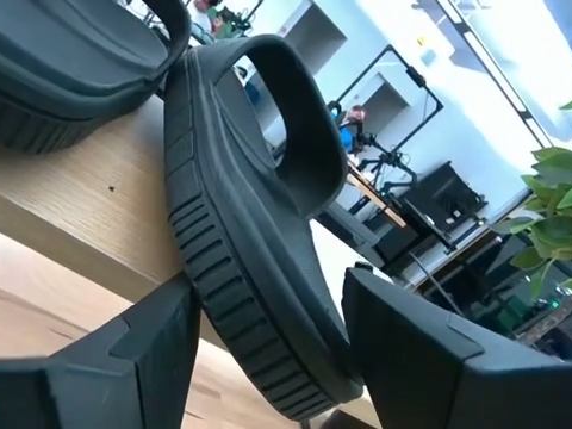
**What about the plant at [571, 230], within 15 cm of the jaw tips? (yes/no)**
No

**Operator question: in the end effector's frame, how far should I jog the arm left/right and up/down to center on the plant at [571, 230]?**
23.2 cm to the right and 4.8 cm down

